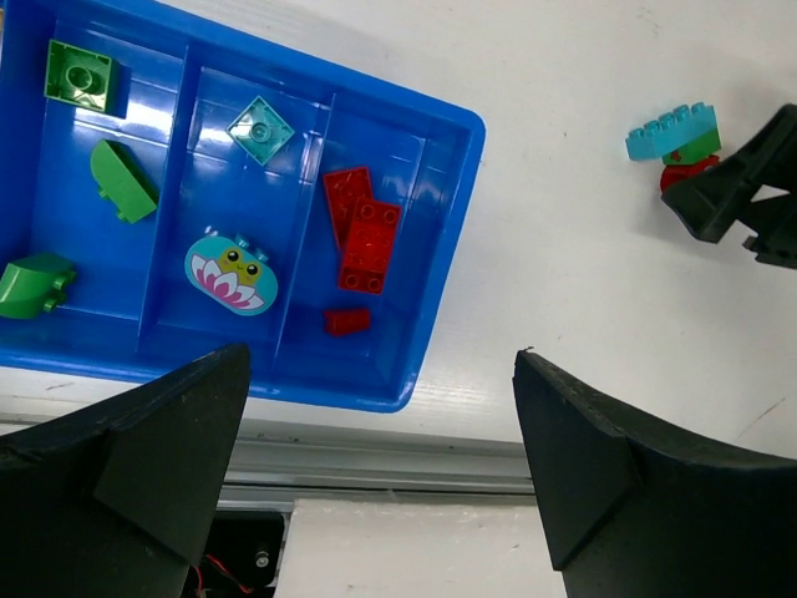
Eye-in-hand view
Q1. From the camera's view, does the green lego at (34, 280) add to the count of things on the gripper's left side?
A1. Yes

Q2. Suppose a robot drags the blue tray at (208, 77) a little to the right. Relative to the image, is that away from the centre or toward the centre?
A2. Toward the centre

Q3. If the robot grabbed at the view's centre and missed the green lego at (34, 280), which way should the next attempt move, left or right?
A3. Left

